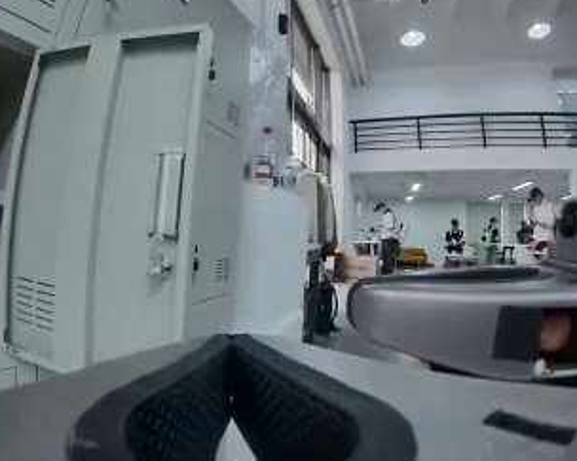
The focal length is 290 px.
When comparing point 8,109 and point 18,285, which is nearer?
point 18,285

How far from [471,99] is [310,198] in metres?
5.913

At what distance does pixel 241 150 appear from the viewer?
2.711ft

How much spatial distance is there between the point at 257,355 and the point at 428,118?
7429 mm

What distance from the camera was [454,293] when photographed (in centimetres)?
9.8

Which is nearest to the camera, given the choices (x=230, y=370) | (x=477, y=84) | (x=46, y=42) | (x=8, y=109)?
(x=230, y=370)

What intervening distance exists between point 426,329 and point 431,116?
24.238 ft

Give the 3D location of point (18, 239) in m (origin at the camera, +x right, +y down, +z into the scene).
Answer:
(-0.335, 0.022, 0.263)

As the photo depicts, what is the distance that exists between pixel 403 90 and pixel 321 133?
2943mm

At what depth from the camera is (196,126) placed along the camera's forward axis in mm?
263

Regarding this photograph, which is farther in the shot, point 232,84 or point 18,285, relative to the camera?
point 232,84

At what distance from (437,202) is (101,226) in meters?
7.693

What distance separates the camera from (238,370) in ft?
0.332

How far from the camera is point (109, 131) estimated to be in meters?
0.265

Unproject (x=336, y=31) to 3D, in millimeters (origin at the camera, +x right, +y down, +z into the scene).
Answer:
(1123, -3905, 5000)

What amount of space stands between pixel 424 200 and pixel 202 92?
7607 millimetres

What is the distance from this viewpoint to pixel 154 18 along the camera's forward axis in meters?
0.444

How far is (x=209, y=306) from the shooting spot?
0.708m

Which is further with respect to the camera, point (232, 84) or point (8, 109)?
point (232, 84)

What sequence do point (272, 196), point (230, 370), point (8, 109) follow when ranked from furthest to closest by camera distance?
point (272, 196), point (8, 109), point (230, 370)

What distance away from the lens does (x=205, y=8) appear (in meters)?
0.600

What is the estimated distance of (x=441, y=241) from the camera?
6749 millimetres

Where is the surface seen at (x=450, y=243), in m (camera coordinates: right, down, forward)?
(3.388, 0.322, 5.865)
